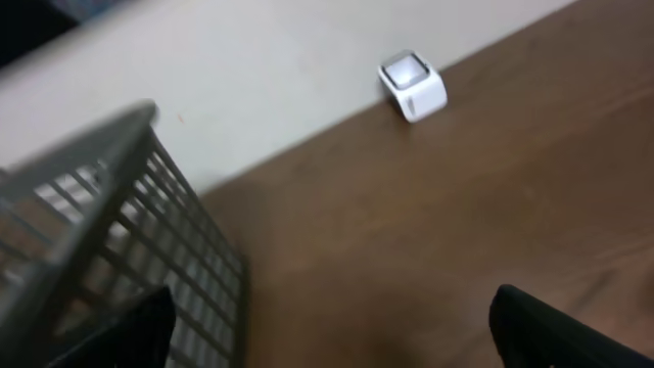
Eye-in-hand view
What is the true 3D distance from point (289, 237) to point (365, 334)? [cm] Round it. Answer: 21 cm
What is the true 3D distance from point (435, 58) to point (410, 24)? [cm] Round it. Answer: 10 cm
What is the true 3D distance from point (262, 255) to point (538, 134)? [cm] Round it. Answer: 46 cm
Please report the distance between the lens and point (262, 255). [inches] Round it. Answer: 21 in
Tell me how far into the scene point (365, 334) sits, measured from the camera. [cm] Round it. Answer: 37 cm
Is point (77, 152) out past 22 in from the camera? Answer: No
